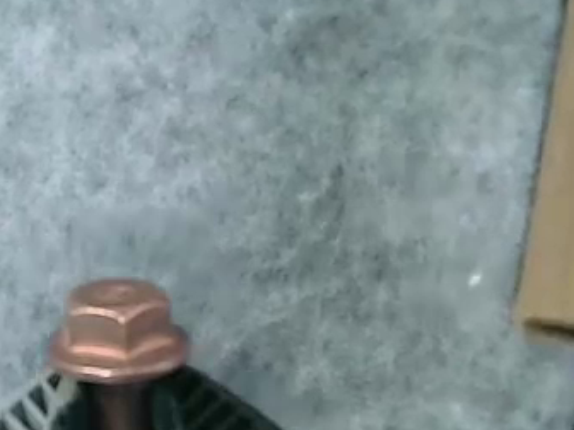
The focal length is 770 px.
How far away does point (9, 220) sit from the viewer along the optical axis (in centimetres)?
12.6

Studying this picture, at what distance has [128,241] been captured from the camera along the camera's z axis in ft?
0.43

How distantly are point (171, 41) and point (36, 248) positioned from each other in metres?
0.04

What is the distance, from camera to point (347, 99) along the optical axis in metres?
0.15

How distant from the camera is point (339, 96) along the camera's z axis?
14.5 centimetres

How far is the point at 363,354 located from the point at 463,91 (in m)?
0.05

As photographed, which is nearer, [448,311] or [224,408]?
[224,408]

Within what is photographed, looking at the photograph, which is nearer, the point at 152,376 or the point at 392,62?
the point at 152,376

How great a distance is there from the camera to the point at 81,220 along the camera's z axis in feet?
0.42

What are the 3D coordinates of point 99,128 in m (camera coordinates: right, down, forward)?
(-0.032, -0.015, 0.132)

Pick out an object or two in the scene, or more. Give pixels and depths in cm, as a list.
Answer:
- copper hex bolt (120,340): 10.2 cm

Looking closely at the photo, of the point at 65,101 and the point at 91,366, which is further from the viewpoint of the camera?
the point at 65,101

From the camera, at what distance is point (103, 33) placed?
0.13 meters

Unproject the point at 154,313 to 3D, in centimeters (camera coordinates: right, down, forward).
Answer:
(-1.8, 1.4, 10.6)

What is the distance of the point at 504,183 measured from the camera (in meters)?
0.15

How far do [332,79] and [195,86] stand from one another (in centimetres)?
2.5

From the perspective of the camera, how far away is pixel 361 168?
0.14 meters

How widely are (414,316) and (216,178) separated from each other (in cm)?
4.4
